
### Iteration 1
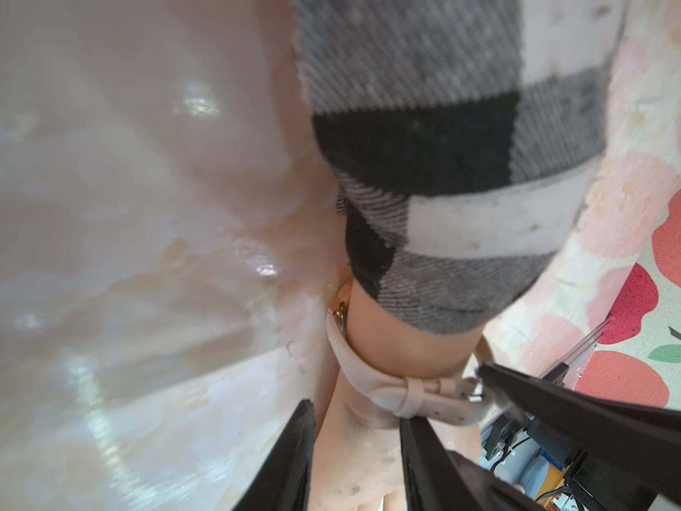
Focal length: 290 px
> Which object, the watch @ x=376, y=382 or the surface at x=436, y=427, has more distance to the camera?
The surface at x=436, y=427
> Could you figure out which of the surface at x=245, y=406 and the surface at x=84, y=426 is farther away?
The surface at x=245, y=406
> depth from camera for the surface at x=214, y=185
7.5 centimetres

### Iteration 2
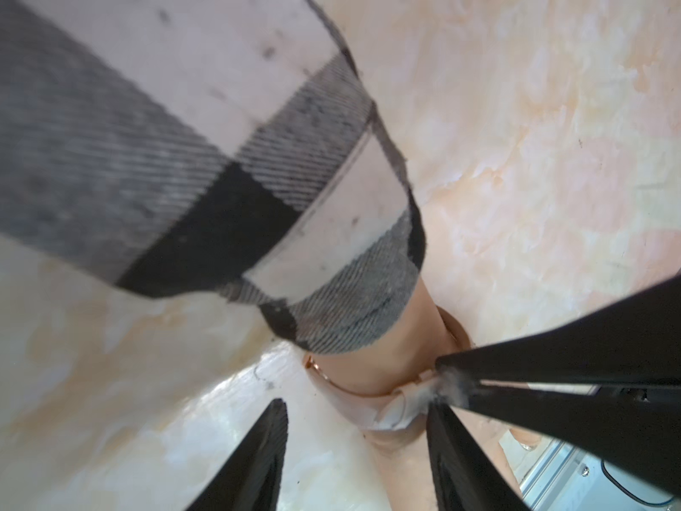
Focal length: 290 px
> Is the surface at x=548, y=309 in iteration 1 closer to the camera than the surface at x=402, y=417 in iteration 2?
No
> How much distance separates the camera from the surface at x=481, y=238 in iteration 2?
15.6 centimetres
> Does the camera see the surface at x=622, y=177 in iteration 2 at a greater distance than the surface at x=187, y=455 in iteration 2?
Yes
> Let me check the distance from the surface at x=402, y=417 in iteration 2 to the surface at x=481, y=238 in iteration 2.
10.4 centimetres
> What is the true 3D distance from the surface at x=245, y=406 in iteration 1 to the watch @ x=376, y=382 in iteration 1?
5.7 centimetres
